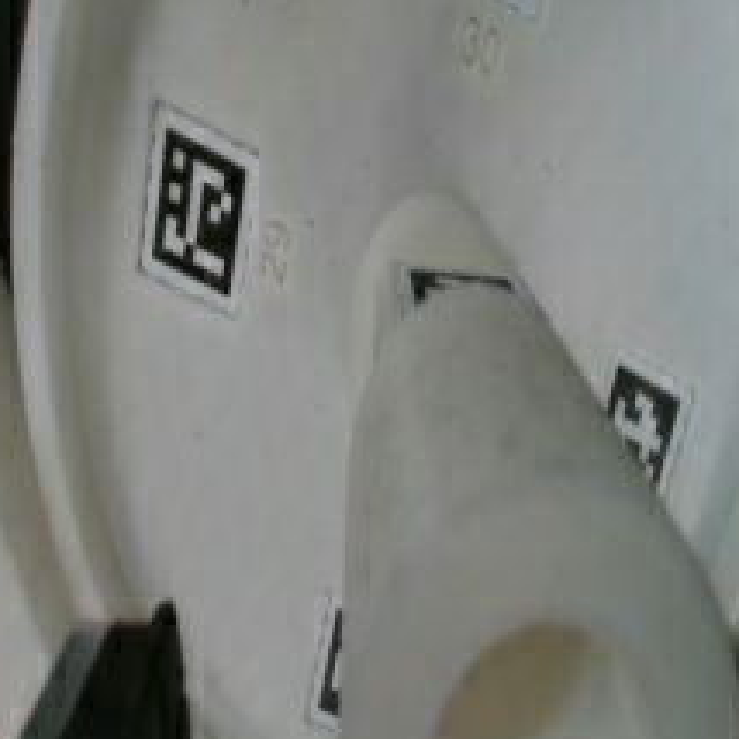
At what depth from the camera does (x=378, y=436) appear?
2.95 inches

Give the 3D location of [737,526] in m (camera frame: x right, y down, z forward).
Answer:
(0.104, 0.025, 0.153)

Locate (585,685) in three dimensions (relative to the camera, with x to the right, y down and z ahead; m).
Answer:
(0.027, 0.022, 0.069)

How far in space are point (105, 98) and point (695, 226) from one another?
5.93 inches

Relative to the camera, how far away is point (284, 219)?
140 mm

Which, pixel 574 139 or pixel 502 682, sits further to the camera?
pixel 574 139

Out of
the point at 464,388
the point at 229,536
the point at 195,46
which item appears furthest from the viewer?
the point at 229,536

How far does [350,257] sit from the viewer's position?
0.142m

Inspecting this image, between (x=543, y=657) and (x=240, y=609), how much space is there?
10.6 centimetres

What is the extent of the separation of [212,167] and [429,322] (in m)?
0.078

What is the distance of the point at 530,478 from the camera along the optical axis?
2.05 inches

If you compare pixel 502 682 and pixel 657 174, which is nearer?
pixel 502 682

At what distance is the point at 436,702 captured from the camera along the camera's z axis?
55mm

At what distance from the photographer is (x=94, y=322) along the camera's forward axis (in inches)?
5.56

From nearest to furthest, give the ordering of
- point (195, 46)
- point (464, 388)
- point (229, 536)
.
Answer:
point (464, 388)
point (195, 46)
point (229, 536)

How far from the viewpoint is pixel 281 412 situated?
0.149 m

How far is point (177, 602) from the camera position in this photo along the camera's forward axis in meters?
0.156

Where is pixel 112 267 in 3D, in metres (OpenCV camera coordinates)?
(-0.065, -0.015, 0.140)

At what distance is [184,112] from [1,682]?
0.296ft

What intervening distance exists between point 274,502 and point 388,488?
94 millimetres

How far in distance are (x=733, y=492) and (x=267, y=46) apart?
5.70 inches

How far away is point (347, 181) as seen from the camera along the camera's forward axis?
139mm

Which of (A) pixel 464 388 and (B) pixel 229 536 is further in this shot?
(B) pixel 229 536
